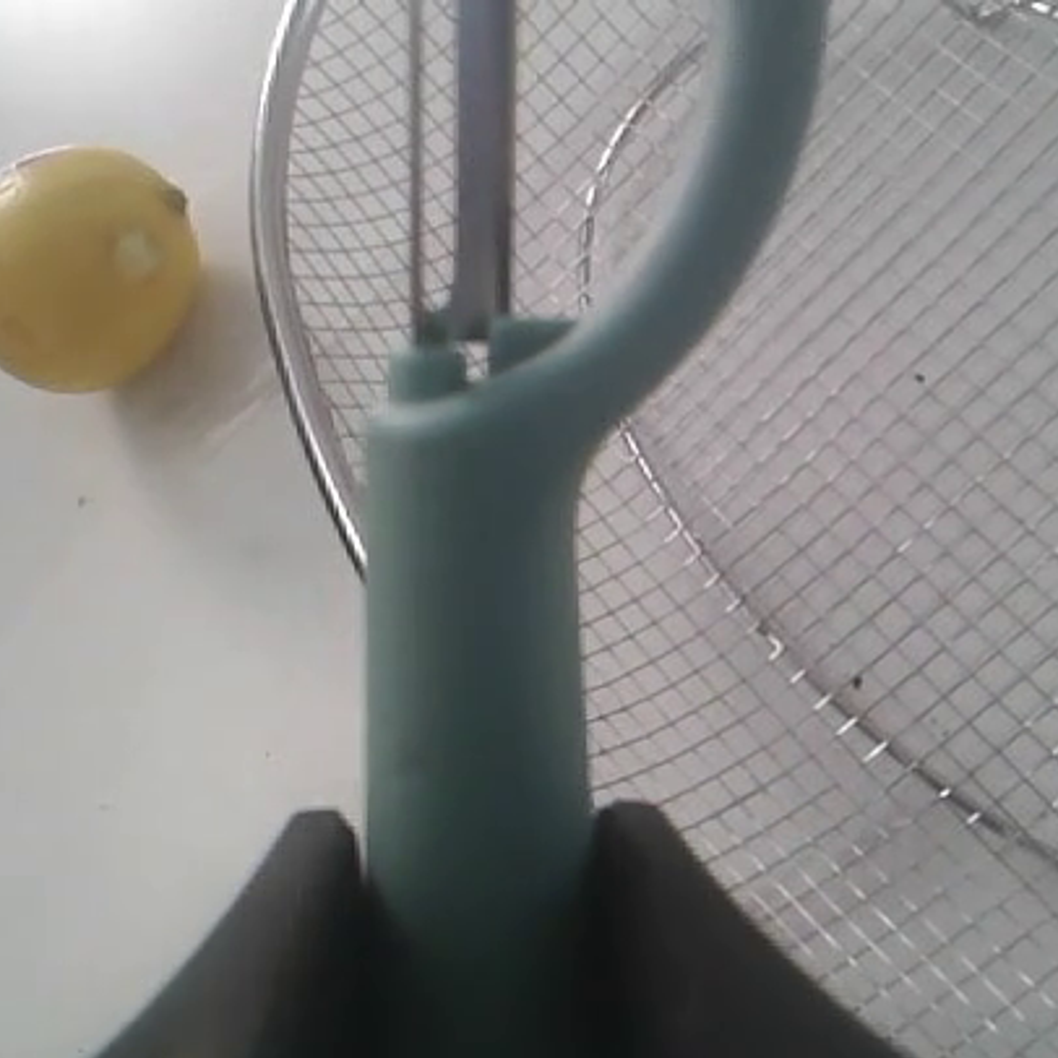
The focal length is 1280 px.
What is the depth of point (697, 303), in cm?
11.1
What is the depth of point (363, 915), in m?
0.12
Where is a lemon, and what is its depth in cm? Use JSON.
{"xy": [69, 269], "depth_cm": 31.0}
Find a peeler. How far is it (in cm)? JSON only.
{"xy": [480, 678], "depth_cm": 11.0}
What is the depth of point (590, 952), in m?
0.09
